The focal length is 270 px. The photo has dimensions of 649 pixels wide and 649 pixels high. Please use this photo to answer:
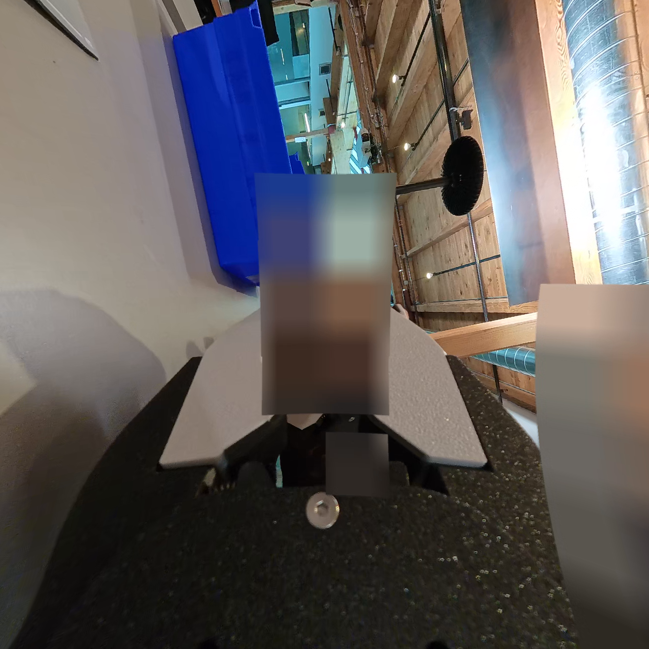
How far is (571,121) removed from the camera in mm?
1894

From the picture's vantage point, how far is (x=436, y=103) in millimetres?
4250

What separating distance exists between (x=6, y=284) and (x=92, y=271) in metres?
0.039

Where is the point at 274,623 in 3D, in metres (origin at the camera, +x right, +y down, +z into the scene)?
(-0.007, 0.042, 0.038)

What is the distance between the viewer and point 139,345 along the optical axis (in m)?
0.149

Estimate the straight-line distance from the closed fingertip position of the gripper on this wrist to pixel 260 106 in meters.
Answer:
0.286

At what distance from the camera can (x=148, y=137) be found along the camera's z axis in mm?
206

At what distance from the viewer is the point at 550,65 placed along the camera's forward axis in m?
1.899

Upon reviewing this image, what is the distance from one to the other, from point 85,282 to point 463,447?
0.159 m

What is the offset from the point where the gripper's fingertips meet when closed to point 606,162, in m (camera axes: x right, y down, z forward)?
(1.534, -0.872, 1.334)

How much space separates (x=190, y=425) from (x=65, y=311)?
0.284 feet

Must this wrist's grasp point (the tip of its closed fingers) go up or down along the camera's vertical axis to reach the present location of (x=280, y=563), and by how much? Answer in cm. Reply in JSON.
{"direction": "down", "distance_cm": 4.7}

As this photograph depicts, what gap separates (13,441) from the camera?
0.083 m

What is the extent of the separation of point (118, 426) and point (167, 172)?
206 mm

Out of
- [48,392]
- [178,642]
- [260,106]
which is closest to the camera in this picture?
[178,642]

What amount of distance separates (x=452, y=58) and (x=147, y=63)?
5207 mm

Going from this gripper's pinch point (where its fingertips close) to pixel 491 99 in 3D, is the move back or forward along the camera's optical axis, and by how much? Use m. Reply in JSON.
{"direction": "forward", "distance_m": 1.874}

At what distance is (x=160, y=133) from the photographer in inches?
9.04

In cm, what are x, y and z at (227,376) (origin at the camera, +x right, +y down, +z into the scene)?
(-3.0, 1.6, 8.4)

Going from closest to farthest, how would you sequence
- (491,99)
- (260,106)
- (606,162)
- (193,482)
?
(193,482), (260,106), (606,162), (491,99)

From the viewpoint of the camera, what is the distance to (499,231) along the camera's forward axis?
6.842 ft

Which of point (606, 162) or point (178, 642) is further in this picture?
point (606, 162)

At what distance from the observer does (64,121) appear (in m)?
0.129

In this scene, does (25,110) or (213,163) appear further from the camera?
(213,163)

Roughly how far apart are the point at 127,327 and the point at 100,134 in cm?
11.1

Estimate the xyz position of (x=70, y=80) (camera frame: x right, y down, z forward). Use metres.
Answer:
(-0.129, -0.123, 0.138)

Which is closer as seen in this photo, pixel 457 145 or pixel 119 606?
pixel 119 606
